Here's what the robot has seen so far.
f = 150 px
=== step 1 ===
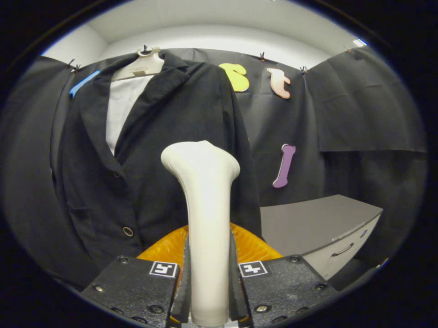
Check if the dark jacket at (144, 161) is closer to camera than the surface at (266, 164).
Yep.

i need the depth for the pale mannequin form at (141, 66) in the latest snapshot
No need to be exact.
23 cm.

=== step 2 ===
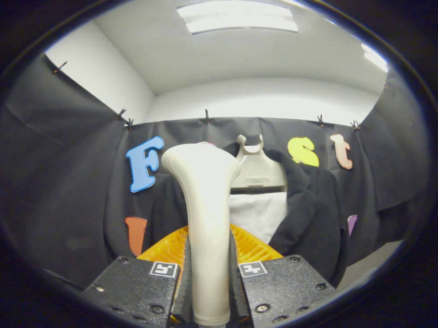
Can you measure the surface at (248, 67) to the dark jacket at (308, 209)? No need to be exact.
180 cm.

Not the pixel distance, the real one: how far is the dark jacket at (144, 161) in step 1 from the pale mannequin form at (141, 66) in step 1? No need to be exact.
27 cm.

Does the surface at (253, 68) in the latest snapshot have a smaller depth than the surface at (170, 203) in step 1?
Nope.

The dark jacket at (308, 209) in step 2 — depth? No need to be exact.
19 cm.

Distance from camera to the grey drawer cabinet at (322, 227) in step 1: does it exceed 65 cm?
Nope.

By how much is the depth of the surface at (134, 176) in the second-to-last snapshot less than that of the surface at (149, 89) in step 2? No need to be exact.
142 cm.

